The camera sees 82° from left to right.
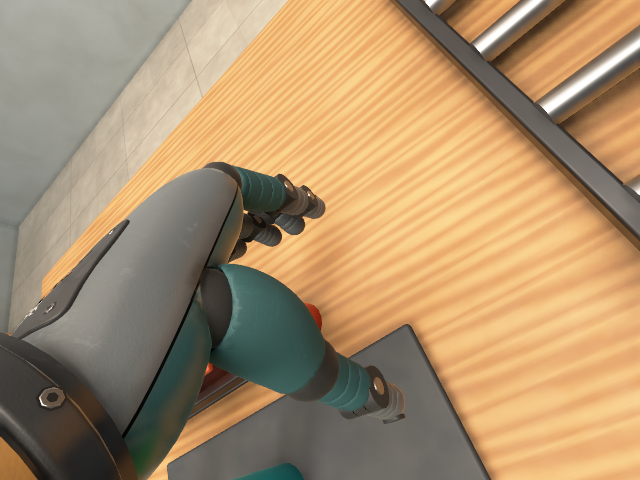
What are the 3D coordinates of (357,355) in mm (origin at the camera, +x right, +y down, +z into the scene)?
(31, 95, 302)

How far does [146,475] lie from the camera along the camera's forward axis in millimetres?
75

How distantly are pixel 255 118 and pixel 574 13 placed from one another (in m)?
0.347

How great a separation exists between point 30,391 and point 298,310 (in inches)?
2.59

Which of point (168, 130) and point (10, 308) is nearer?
point (168, 130)

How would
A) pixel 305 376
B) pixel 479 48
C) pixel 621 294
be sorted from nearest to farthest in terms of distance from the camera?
1. pixel 305 376
2. pixel 621 294
3. pixel 479 48

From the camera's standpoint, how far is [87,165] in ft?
9.876

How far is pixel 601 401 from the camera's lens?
214 mm

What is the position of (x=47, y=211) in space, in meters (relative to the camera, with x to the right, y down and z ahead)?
(-2.436, -0.255, 3.293)

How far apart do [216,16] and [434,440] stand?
107.53 inches

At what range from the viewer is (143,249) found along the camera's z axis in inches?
3.56

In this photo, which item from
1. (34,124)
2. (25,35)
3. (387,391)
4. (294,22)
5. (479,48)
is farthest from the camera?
(34,124)

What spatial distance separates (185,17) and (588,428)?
317.2 cm

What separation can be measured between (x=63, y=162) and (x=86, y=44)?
45.29 inches

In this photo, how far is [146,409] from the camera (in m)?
0.070

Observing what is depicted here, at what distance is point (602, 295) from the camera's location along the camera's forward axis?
0.226m

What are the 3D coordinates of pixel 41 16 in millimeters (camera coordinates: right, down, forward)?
(-1842, -1478, 2436)

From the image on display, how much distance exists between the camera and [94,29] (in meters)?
2.595

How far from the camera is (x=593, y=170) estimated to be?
0.746ft

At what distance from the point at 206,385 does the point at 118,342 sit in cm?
36.4

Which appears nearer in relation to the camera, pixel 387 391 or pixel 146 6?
pixel 387 391

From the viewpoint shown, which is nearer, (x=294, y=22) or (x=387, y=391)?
(x=387, y=391)

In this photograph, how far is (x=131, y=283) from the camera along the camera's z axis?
0.082 m
